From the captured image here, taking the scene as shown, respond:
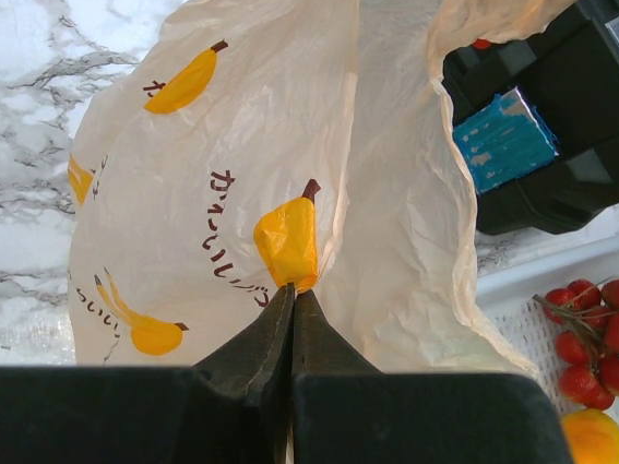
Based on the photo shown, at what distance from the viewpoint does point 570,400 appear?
16.95 inches

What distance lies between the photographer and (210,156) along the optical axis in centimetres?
16.5

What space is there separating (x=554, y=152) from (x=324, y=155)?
267 millimetres

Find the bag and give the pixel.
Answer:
(290,195)

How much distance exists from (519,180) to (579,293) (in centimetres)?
16.9

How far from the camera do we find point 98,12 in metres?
0.398

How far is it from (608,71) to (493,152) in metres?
0.097

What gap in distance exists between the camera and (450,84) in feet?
1.241

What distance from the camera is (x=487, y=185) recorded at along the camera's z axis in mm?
390

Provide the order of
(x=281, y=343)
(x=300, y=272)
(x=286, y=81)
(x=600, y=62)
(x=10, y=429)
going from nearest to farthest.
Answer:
(x=10, y=429), (x=281, y=343), (x=300, y=272), (x=286, y=81), (x=600, y=62)

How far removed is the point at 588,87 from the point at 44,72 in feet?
1.441

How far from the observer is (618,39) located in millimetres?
297

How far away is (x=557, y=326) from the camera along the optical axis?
0.477 meters

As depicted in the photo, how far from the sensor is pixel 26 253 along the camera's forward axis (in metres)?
0.335

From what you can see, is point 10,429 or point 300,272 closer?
point 10,429

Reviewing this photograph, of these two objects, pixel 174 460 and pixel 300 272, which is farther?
pixel 300 272

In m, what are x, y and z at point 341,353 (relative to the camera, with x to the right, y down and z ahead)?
(0.007, 0.025, 0.087)

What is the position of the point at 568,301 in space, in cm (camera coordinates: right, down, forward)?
(27.0, 7.3, 43.8)
